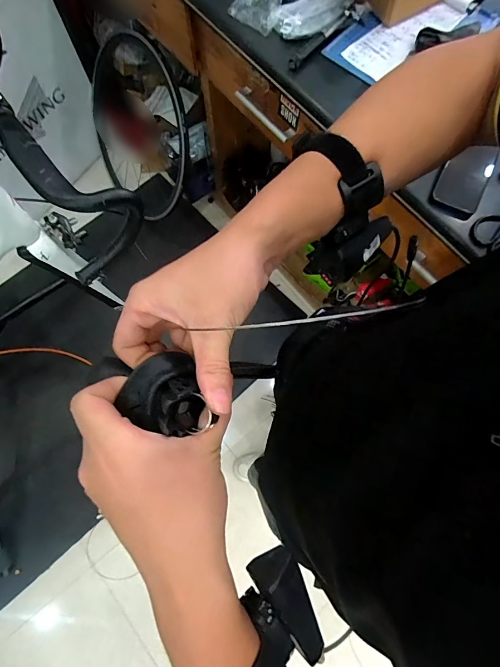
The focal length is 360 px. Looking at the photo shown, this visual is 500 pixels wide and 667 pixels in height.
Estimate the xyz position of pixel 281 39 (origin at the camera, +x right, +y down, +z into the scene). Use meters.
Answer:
(0.064, -0.596, 0.725)

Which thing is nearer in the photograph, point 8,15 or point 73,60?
point 8,15

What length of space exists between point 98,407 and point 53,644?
150.1cm

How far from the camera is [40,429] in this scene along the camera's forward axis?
1.471m

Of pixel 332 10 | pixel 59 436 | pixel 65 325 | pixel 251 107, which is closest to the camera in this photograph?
pixel 332 10

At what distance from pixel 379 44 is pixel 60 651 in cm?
193.6

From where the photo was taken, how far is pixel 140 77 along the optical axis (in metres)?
1.393

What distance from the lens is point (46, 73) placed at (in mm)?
1318

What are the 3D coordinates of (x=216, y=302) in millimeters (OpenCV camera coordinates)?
(-22, -20, 231)

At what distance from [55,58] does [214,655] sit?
1.771 meters

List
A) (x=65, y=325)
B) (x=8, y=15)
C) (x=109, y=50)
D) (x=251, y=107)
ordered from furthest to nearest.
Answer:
(x=65, y=325) > (x=109, y=50) > (x=8, y=15) > (x=251, y=107)

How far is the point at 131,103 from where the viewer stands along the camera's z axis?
4.886 ft

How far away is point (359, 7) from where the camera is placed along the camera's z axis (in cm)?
72.8

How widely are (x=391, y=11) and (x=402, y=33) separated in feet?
0.176

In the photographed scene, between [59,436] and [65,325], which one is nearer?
[59,436]

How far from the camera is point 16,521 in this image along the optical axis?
131.4 centimetres

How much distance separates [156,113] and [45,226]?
0.857 meters

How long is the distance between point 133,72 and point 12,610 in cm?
202.8

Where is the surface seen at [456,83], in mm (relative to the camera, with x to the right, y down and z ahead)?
(146, -177, 253)

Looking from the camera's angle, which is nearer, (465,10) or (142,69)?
(465,10)

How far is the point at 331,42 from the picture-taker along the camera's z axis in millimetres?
716

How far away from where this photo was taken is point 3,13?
3.646 ft

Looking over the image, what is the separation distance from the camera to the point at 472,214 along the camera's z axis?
61.8cm
